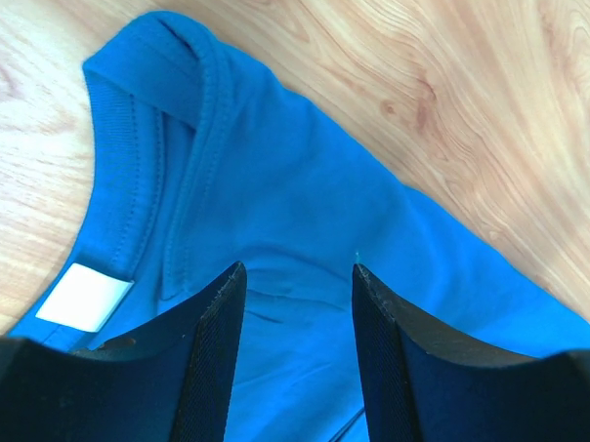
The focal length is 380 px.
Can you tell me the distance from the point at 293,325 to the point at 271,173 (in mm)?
82

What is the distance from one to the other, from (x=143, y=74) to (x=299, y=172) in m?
0.066

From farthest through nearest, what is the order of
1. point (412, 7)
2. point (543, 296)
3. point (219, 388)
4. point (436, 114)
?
1. point (543, 296)
2. point (436, 114)
3. point (412, 7)
4. point (219, 388)

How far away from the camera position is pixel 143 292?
0.496 ft

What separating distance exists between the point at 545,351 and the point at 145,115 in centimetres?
33.0

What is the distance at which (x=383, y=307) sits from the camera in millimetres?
99

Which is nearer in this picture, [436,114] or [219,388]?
[219,388]

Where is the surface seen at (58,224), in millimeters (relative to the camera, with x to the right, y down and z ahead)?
(-85, 1, 136)

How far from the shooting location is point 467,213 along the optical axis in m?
0.213

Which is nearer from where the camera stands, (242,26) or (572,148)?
(242,26)

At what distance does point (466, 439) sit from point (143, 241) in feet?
0.408

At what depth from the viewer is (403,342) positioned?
77mm

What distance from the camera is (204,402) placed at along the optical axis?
0.289 feet

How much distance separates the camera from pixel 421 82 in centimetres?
17.1

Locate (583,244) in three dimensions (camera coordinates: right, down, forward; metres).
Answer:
(0.210, 0.017, 0.271)

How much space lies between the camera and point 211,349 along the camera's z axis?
9.4 centimetres

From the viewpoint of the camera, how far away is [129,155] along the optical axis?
0.439 ft

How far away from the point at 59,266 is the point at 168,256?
0.040 metres

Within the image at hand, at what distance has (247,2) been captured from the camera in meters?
0.133

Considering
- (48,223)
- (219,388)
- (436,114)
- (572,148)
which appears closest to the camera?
(219,388)

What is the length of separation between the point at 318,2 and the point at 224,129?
0.061m

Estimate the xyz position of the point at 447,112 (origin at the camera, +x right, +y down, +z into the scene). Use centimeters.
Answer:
(7.4, -5.2, 18.3)

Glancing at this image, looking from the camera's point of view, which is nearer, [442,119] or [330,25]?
[330,25]
